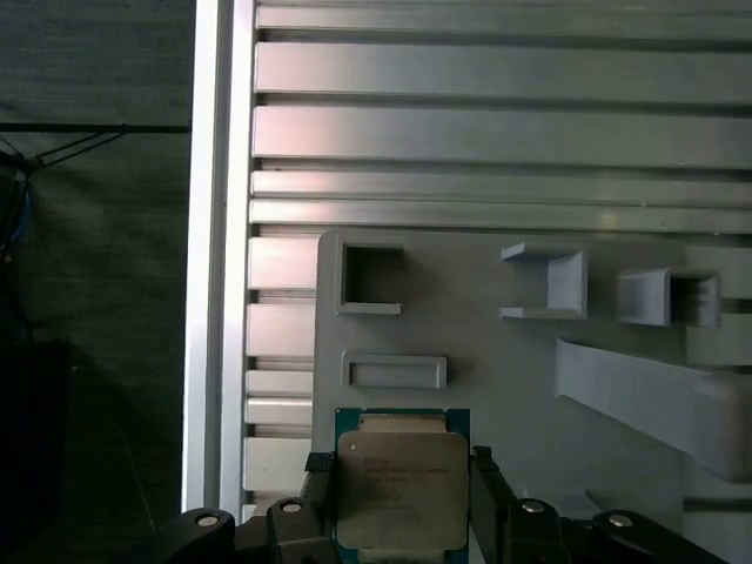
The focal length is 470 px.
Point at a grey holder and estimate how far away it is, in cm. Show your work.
Position in the image: (662, 296)
Edge pixels: (669, 268), (669, 324)
Apparent size = 324 - 268 = 56 px
True size ~ 2.8 cm
Depth = focal length * true size / apparent size = 470 * 2.8 / 56 = 23.5 cm
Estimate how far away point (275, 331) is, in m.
0.279
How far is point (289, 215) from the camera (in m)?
0.281
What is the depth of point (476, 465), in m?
0.142
